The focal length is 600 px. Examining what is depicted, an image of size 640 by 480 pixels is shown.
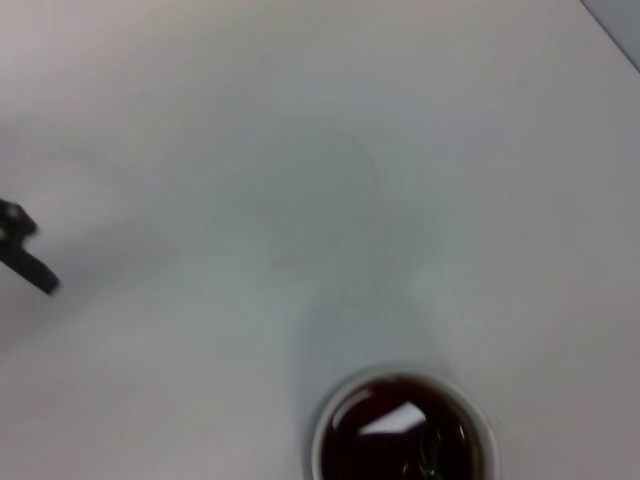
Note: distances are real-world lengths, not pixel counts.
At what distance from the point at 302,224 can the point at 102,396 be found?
0.154 metres

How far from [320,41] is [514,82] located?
0.136m

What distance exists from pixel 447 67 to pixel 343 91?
74 millimetres

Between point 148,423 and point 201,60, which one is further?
point 201,60

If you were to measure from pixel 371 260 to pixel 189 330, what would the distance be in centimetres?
11.7

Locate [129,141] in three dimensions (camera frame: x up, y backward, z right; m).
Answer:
(0.066, -0.404, -0.131)

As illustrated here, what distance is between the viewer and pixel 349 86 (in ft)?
1.359

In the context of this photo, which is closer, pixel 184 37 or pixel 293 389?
pixel 293 389

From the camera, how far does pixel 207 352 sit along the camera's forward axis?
14.06 inches

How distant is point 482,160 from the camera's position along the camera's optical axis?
0.393 m

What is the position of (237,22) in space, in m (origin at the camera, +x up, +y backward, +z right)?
(0.156, -0.434, -0.064)

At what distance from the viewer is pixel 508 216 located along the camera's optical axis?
380 mm

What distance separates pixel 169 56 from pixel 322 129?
0.401ft

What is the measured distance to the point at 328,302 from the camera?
365 millimetres

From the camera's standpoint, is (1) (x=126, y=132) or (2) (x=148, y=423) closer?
(2) (x=148, y=423)

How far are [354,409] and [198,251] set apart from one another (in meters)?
0.135

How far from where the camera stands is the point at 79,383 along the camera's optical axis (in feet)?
1.159

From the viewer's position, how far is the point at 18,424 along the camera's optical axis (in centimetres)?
34.7

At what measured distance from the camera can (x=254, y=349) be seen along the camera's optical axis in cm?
35.7

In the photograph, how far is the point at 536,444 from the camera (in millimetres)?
337

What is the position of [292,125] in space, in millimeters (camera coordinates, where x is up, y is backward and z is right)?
(78, -405, -23)
